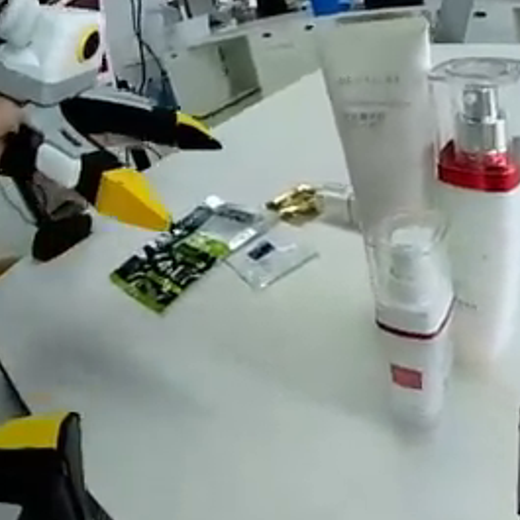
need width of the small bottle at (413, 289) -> 1.2 inches.
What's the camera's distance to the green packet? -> 15.8 inches.
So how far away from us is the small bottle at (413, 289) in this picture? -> 5.8 inches.
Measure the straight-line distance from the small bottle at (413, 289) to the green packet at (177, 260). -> 11.9 inches.
